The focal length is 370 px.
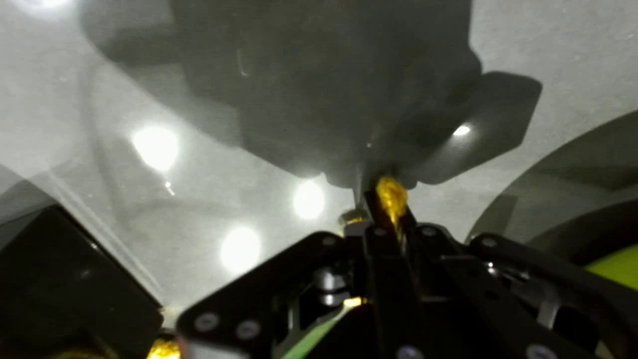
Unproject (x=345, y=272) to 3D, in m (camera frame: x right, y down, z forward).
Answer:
(0.008, 0.031, 0.121)

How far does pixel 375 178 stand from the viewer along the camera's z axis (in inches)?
6.62

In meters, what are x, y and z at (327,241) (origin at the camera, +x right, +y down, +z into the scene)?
(0.002, 0.020, 0.118)

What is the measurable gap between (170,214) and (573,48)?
189mm

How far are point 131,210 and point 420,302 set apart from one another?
0.157 m

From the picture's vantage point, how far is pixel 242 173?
0.560 feet

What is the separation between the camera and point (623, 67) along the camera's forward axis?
136 mm

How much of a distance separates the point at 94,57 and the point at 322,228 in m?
0.124

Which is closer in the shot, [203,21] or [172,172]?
[203,21]

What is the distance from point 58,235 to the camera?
0.591 feet

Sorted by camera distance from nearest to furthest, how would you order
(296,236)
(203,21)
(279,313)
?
(279,313) < (203,21) < (296,236)

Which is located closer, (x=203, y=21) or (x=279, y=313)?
(x=279, y=313)

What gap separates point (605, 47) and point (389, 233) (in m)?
0.104

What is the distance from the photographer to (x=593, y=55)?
0.441 ft

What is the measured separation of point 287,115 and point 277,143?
0.014 meters

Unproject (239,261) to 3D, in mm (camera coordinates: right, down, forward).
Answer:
(-45, 45, 203)

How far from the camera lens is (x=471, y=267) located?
3.95 inches

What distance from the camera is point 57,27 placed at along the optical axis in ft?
0.455

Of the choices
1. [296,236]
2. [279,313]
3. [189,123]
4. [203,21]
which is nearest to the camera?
[279,313]

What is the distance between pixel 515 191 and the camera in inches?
6.62

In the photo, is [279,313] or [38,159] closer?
[279,313]

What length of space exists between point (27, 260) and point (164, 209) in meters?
0.060

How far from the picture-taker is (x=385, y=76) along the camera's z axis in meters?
0.142
